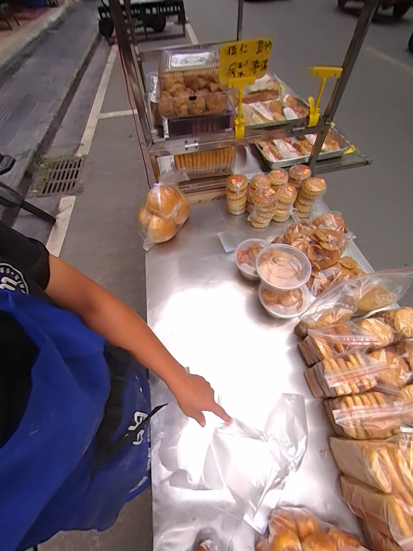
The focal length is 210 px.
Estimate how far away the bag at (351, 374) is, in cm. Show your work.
Edges: (307, 384), (386, 364)
Physical span ≈ 20.0 cm
Span in the image = sqrt((386 - 307)^2 + (384 - 364)^2) = 81 px
Depth = focal length * physical span / span in the image = 210 * 20.0 / 81 = 51.9 cm
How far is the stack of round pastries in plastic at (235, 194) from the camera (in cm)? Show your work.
Edges: (237, 174), (234, 215)
Physical span ≈ 16.8 cm
Span in the image = sqrt((237 - 234)^2 + (215 - 174)^2) = 41 px
Depth = focal length * physical span / span in the image = 210 * 16.8 / 41 = 86.0 cm
